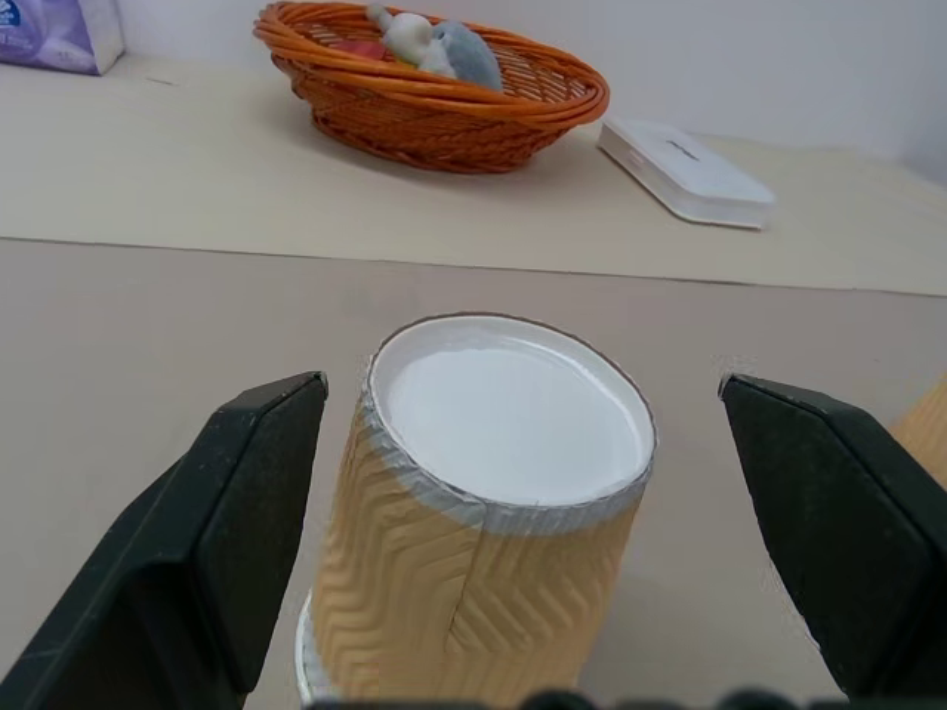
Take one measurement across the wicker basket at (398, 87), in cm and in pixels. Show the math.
Physical size ≈ 23.1 cm
Edge pixels: (278, 66), (591, 121)
Size in pixels = sqrt((591 - 278)^2 + (121 - 66)^2) = 318 px
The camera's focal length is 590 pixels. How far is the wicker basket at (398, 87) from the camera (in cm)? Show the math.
Distance = focal length * physical size / size in pixels = 590 * 23.1 / 318 = 42.9 cm
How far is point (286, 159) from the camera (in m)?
0.413
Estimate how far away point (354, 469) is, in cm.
10.5
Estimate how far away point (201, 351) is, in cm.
22.9
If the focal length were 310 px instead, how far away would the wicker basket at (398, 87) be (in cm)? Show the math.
Distance = focal length * physical size / size in pixels = 310 * 23.1 / 318 = 22.5 cm
